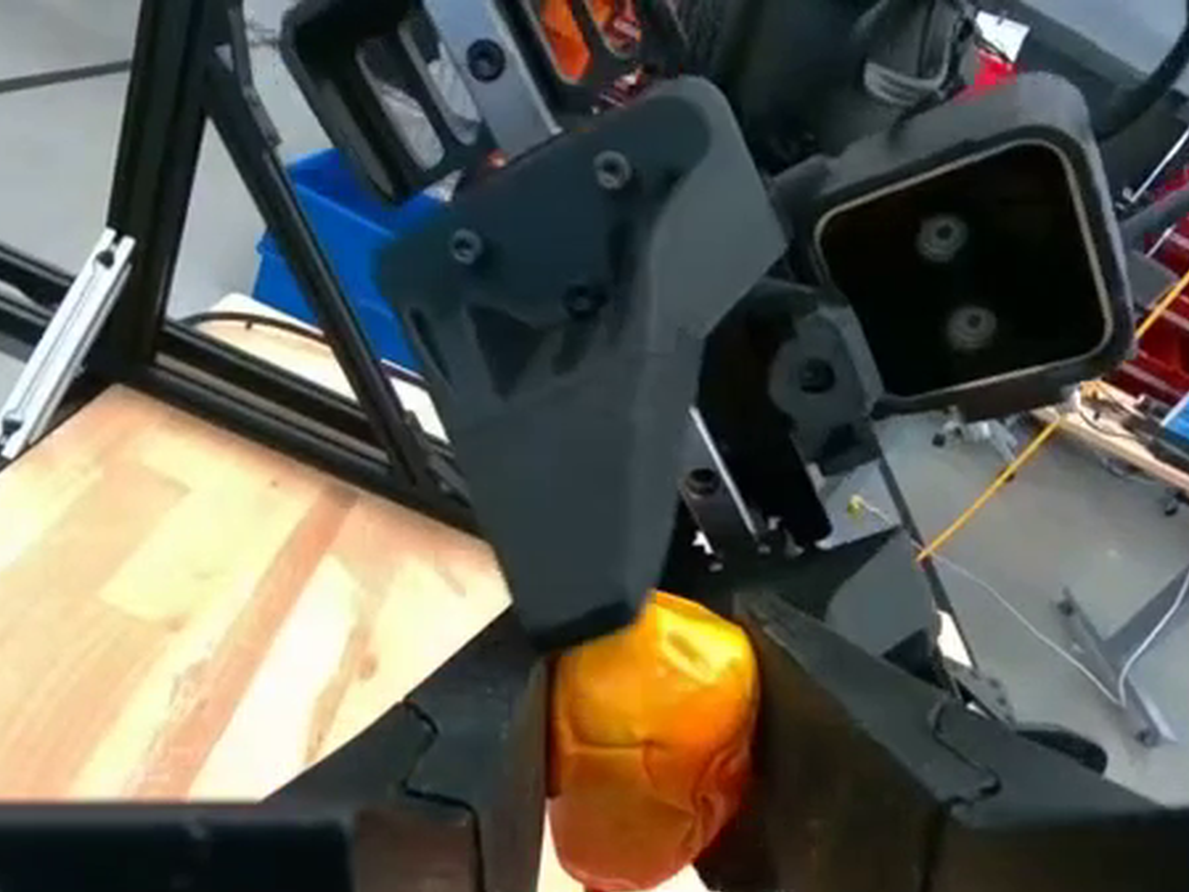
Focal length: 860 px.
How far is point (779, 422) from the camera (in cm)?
16.3
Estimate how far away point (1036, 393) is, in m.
0.162
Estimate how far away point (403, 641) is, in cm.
51.9
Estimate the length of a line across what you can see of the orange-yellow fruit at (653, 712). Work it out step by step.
Real size ≈ 3.4 cm
Endpoints: (648, 887), (658, 593)
Apparent size = √((658 − 648)² + (887 − 593)²) = 294 px
